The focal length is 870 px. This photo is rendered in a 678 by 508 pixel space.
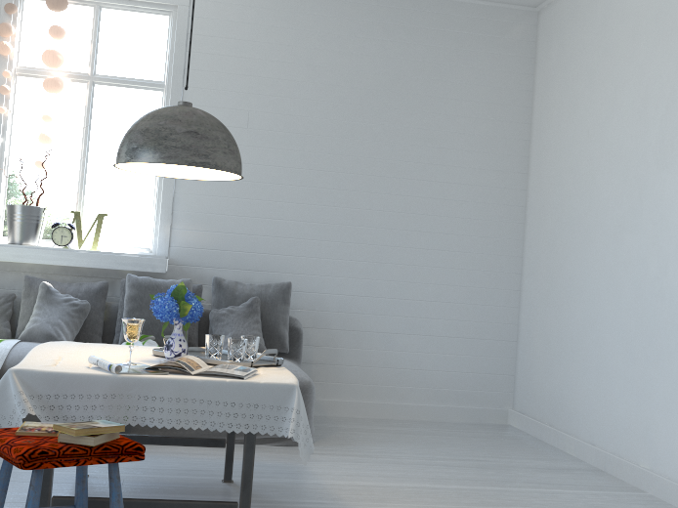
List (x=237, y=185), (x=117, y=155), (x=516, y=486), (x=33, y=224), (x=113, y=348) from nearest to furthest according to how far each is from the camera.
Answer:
(x=117, y=155) → (x=113, y=348) → (x=516, y=486) → (x=33, y=224) → (x=237, y=185)

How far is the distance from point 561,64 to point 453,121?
40.2 inches

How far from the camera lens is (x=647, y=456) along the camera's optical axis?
17.6ft

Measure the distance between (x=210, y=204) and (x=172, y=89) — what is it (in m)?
1.00

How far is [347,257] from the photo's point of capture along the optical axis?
7.37 metres

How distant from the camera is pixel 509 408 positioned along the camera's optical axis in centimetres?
758

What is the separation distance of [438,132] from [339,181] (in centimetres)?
98

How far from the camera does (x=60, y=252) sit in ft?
22.0

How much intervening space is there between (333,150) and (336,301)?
128 cm

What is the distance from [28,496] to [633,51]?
4.86 m

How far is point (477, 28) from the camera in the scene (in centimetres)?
759

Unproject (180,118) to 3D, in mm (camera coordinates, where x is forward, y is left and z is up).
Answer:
(3824, 703, 600)

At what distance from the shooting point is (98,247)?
23.2 ft

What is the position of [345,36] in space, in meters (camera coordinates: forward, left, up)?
(7.39, -0.05, 1.87)

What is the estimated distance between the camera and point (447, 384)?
7.50 m

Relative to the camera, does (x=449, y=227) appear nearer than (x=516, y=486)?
No

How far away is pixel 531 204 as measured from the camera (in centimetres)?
749

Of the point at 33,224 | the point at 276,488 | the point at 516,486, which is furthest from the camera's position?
the point at 33,224

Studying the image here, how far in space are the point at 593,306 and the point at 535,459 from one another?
116cm

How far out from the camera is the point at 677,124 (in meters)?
5.28

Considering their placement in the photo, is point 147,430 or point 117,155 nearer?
point 117,155

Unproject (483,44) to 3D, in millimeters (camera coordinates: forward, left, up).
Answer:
(7598, -1270, 1847)
